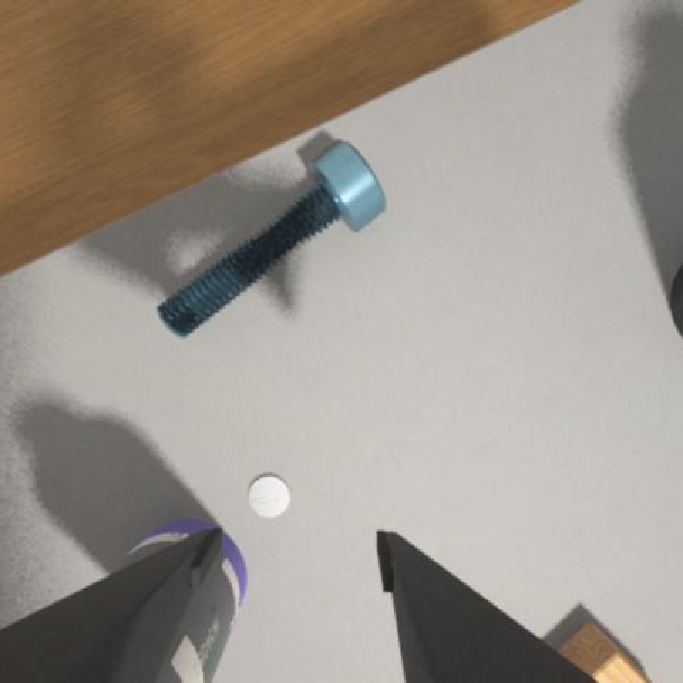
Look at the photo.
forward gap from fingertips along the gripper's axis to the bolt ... 4 inches
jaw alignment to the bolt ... Left by 1 inch, then up by 4 inches
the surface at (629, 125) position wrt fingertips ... Right by 6 inches, then up by 6 inches, then forward by 4 inches
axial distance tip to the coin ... 4 inches
